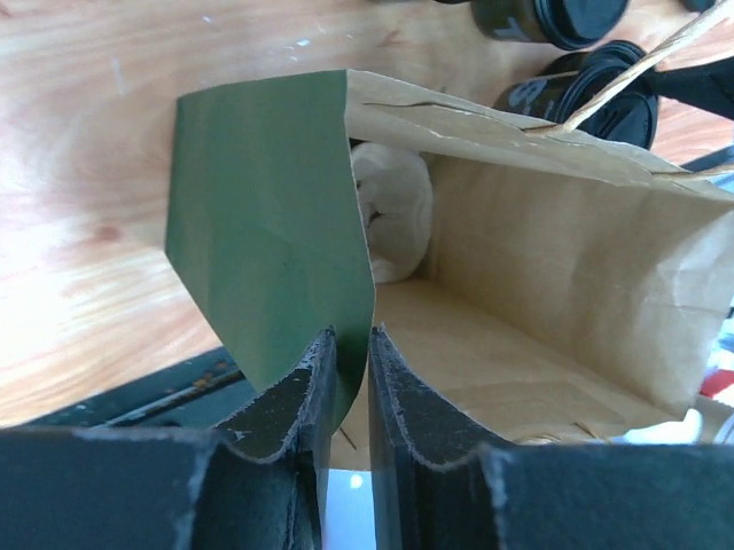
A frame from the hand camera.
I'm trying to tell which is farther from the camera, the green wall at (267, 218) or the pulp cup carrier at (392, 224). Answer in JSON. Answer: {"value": "pulp cup carrier"}
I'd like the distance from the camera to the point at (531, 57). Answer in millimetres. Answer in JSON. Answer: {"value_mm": 469}
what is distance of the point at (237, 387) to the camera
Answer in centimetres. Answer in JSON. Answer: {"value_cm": 42.7}
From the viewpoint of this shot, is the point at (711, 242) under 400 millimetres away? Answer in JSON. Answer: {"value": true}
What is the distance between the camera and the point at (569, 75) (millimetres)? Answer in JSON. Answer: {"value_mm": 419}
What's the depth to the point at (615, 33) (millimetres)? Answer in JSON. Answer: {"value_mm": 510}
